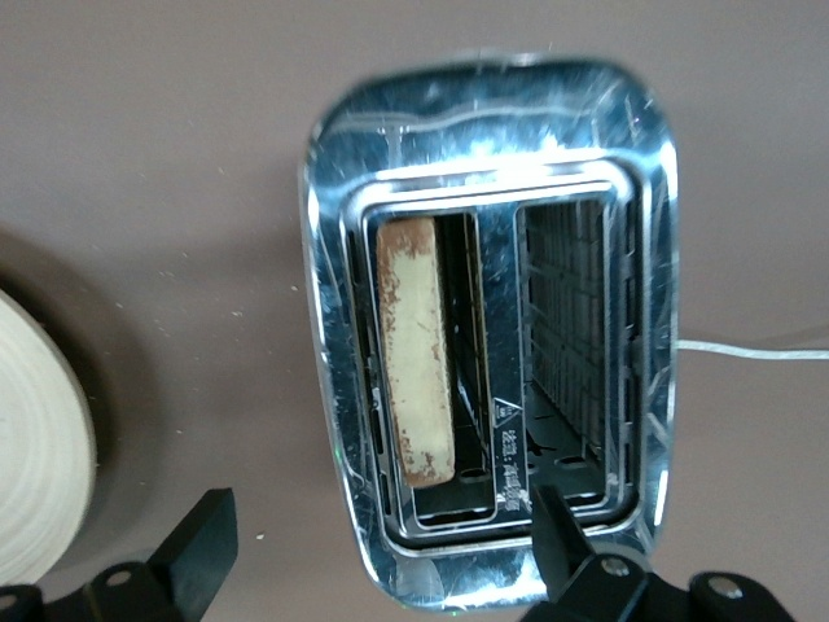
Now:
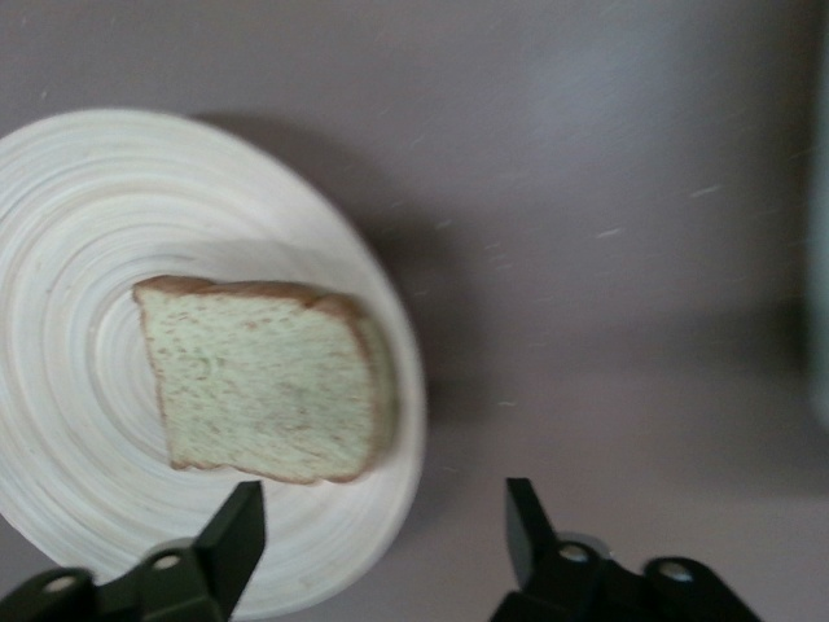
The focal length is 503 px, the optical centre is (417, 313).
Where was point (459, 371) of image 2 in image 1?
[143, 406]
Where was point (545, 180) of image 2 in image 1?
[190, 275]
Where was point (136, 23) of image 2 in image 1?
out of view
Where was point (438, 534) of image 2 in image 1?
[140, 530]
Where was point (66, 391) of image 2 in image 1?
out of view
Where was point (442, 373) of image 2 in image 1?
[131, 408]
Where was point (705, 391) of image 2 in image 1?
[312, 415]
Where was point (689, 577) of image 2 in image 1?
on the gripper
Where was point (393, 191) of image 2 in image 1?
[82, 278]
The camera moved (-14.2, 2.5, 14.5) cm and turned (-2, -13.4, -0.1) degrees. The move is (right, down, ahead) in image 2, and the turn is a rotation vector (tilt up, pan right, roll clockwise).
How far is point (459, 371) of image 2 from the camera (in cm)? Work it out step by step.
Same point in image 1: (143, 406)
Lens distortion: small
Corrected for the turn = (143, 406) rotated by (2, 13.4, 0.1) degrees = (281, 380)
Disparity in x = 281 - 459 = -178 px
Pixels from centre = 281 - 417 = -136 px
Depth = (focal length * move right - pixels from centre * move ahead) / disparity = (503 * (-14.2) - (-136) * 14.5) / (-178) = (-7142.6 - (-1972)) / (-178) = -5170.6 / (-178) = 29.0 cm
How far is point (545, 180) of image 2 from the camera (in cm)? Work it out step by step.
Same point in image 1: (190, 275)
Lens distortion: small
Corrected for the turn = (190, 275) rotated by (2, 13.4, 0.1) degrees = (320, 260)
Disparity in x = 320 - 545 = -225 px
Pixels from centre = 320 - 417 = -97 px
Depth = (focal length * move right - pixels from centre * move ahead) / disparity = (503 * (-14.2) - (-97) * 14.5) / (-225) = (-7142.6 - (-1406.5)) / (-225) = -5736.1 / (-225) = 25.5 cm
